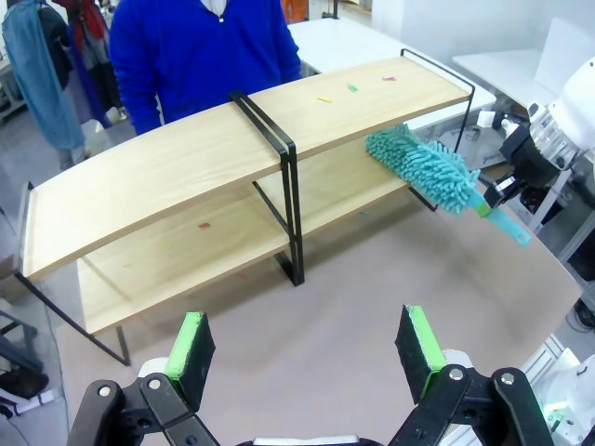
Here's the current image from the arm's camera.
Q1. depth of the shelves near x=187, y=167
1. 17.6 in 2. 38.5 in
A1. 1

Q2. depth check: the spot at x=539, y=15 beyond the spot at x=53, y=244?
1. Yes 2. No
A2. 1

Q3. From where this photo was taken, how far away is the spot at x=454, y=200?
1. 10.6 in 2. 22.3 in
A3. 2

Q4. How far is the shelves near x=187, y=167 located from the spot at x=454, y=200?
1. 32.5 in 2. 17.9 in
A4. 2

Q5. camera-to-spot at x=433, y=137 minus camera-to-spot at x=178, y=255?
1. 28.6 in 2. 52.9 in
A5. 1

